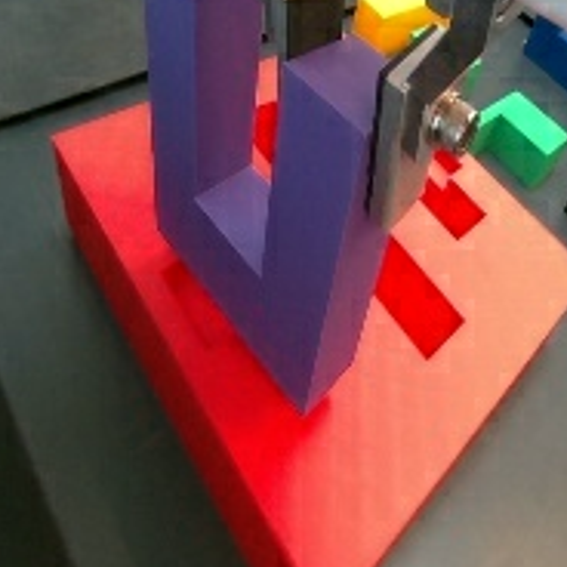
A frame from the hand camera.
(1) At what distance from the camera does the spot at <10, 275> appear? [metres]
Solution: 0.287 m.
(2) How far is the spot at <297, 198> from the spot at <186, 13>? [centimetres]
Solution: Estimated: 6.0 cm.
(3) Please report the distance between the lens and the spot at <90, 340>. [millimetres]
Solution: 274 mm or so.
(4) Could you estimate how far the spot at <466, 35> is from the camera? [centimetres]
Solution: It's roughly 10.0 cm from the lens.
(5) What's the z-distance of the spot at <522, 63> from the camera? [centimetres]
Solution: The depth is 53.8 cm.
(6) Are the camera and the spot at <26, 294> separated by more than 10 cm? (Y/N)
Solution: Y.
